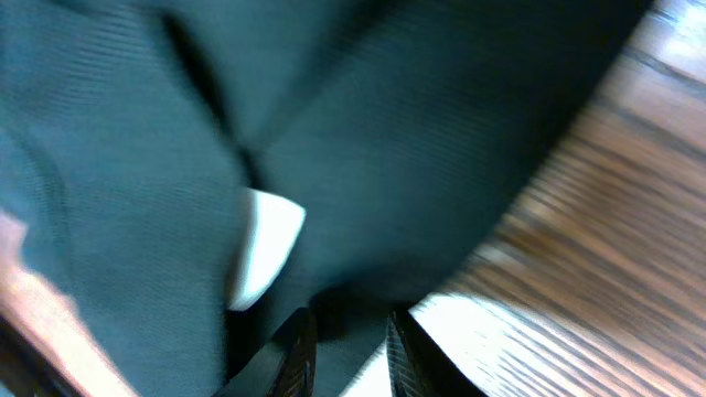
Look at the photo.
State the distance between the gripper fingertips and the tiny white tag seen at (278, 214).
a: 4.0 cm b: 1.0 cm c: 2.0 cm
a: 4.0 cm
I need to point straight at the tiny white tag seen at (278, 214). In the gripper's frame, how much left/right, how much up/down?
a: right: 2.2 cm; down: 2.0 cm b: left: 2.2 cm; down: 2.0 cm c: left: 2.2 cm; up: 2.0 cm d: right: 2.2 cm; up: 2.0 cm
c: left: 2.2 cm; up: 2.0 cm
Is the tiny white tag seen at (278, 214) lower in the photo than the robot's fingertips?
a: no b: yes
a: no
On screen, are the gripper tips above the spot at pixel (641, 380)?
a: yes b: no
a: yes
